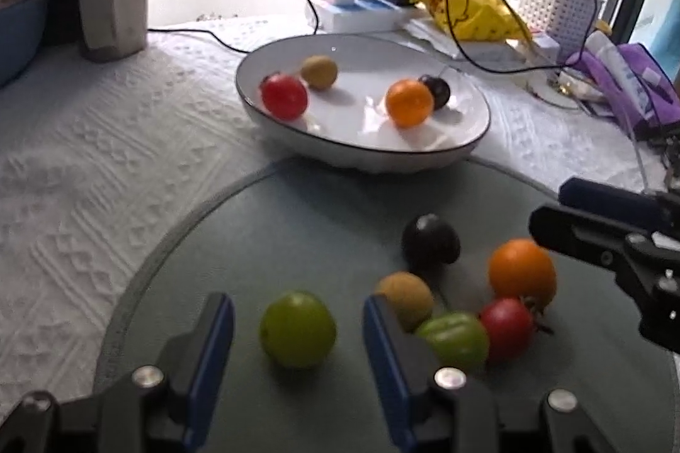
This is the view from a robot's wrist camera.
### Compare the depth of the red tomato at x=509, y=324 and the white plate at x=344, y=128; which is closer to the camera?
the red tomato

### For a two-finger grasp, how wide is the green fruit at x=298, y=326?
approx. 27 mm

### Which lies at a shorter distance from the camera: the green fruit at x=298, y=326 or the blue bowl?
the green fruit

